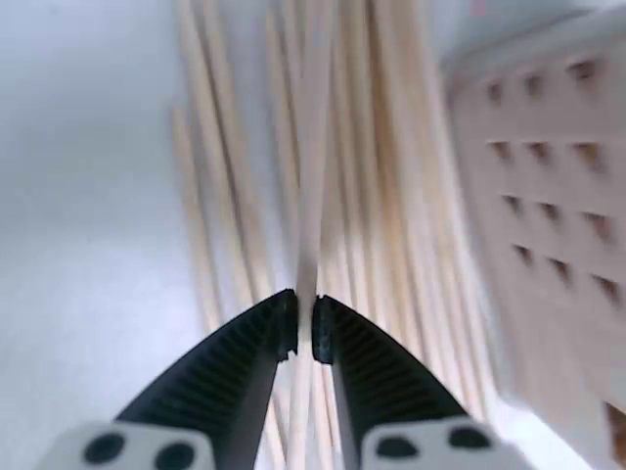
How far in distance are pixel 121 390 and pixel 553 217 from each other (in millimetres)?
144

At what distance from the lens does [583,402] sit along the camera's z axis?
0.129 meters

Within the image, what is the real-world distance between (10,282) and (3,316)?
0.038 feet

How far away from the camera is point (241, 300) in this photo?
151 mm

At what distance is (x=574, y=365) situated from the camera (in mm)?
127

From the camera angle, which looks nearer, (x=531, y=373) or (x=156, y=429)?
(x=156, y=429)

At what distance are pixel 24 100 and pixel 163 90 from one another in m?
0.039

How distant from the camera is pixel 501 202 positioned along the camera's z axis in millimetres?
131

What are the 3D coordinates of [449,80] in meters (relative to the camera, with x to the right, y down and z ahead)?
(0.041, -0.050, 0.143)

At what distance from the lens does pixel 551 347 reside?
0.449 feet

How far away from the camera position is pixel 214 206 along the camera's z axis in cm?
14.3

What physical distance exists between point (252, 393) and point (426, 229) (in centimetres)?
8.7

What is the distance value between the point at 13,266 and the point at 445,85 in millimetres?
148

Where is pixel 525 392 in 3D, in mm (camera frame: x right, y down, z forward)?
(77, 60, 170)

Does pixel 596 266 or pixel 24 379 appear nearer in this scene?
pixel 596 266

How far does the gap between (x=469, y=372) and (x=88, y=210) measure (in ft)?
0.484

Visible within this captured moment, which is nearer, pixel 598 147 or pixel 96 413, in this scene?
pixel 598 147

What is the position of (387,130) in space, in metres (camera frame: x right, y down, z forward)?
(0.021, -0.034, 0.145)

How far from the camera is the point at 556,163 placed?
0.102 metres

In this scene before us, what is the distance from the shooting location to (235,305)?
0.151 m

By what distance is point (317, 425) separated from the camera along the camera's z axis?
166mm
